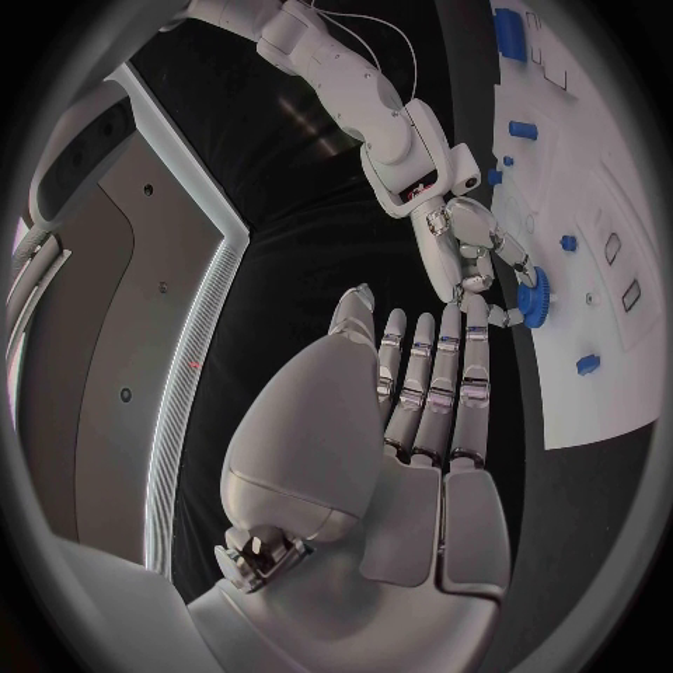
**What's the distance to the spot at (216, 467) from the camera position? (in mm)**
859 millimetres

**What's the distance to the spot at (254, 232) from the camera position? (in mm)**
1453 millimetres

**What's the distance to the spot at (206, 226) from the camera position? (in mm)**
1184 millimetres

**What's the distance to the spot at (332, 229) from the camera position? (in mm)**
998 millimetres

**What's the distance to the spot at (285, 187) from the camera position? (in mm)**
1168 millimetres

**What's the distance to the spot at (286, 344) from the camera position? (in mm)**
870 millimetres

